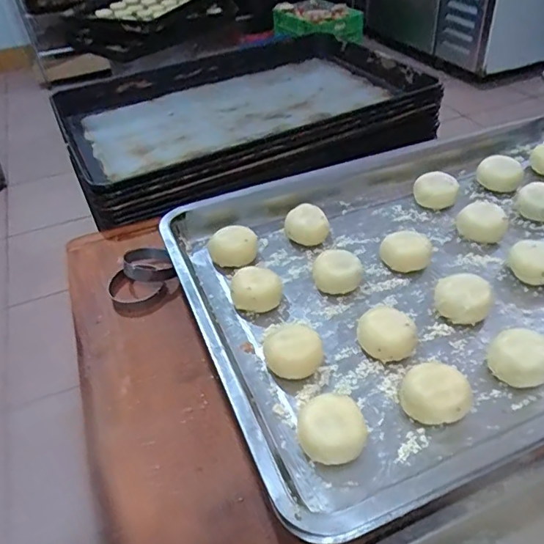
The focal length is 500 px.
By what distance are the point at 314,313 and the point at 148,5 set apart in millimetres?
1961

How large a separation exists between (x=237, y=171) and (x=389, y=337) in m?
0.41

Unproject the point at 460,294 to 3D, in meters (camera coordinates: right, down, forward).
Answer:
(0.177, 0.021, 0.474)

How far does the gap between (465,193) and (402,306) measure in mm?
232

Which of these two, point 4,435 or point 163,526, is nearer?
point 163,526

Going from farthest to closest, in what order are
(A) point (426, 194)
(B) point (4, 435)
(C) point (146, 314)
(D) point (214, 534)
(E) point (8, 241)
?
(E) point (8, 241) → (B) point (4, 435) → (A) point (426, 194) → (C) point (146, 314) → (D) point (214, 534)

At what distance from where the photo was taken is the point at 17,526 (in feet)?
3.96

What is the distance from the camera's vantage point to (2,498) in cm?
120.6

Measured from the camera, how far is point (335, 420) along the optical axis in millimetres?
375

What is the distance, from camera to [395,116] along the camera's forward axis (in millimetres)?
844

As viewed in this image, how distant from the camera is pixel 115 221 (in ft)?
2.33

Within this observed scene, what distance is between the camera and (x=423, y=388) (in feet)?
1.32

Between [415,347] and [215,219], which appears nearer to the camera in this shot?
[415,347]

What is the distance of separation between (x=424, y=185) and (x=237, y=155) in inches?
10.79

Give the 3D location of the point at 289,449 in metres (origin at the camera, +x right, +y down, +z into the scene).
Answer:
(0.014, 0.139, 0.395)

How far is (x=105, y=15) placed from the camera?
6.284 ft

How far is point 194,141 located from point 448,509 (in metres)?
0.73

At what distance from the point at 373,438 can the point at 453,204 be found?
35.9 centimetres

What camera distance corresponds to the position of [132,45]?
6.827 ft

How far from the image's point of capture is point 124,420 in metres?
0.47

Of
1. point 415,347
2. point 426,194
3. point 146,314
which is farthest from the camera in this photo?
point 426,194

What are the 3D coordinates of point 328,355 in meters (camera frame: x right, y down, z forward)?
(0.051, 0.077, 0.461)

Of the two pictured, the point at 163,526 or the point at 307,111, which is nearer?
the point at 163,526
